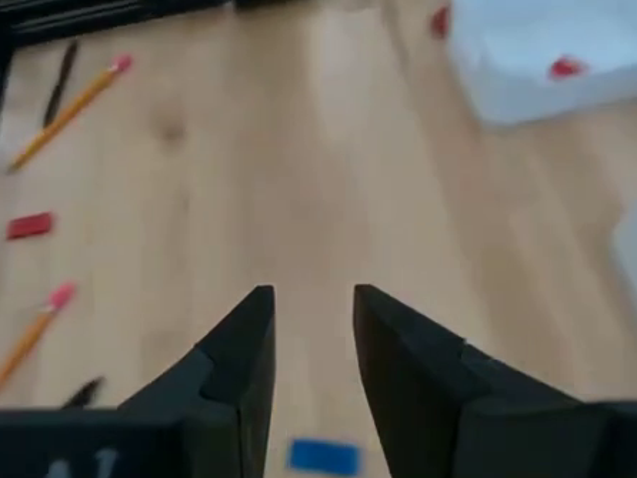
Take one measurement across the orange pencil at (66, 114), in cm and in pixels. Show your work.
True size ≈ 19.6 cm
Edge pixels: (9, 169), (129, 56)
Size in the image = √((129 - 9)² + (169 - 56)²) = 165 px
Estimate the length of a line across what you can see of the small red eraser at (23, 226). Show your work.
True size ≈ 4.9 cm
Edge pixels: (7, 230), (52, 221)
Size in the image = √((52 - 7)² + (230 - 221)²) = 46 px
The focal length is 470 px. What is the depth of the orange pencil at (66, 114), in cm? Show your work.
Distance = focal length × true size / size in the image = 470 × 19.6 / 165 = 55.8 cm
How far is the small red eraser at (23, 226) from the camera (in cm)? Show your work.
Distance = focal length × true size / size in the image = 470 × 4.9 / 46 = 50.1 cm
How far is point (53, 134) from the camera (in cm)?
53.3
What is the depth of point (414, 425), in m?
0.077
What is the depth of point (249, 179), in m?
0.462
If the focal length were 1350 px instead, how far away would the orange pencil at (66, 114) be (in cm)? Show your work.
Distance = focal length × true size / size in the image = 1350 × 19.6 / 165 = 160.4 cm
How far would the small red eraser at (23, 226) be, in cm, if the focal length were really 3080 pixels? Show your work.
Distance = focal length × true size / size in the image = 3080 × 4.9 / 46 = 328.1 cm
